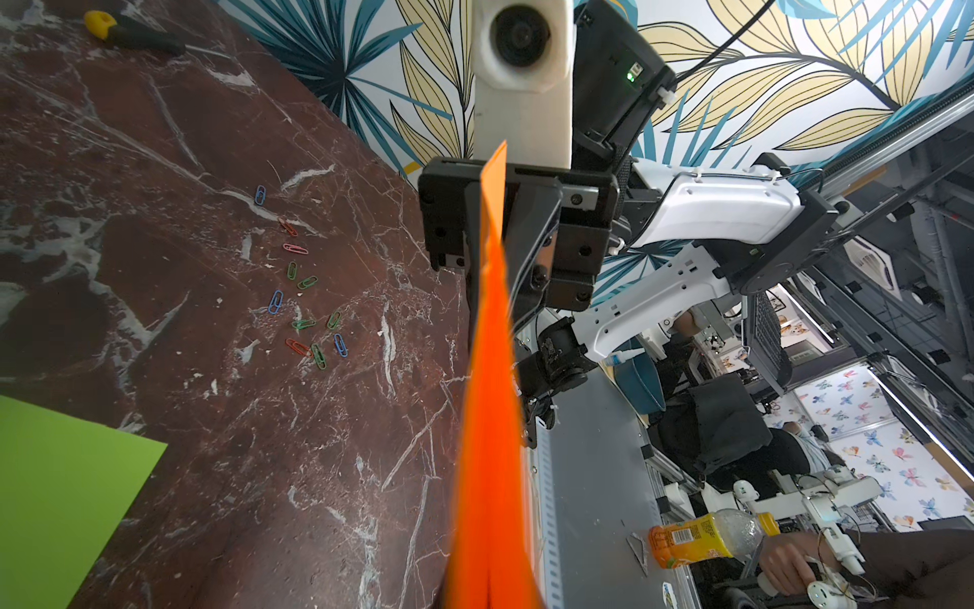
> Please report the left/right offset of the orange paper sheet seen at (492, 580) from the gripper. [cm] Just the number. Positive means right.
0.1
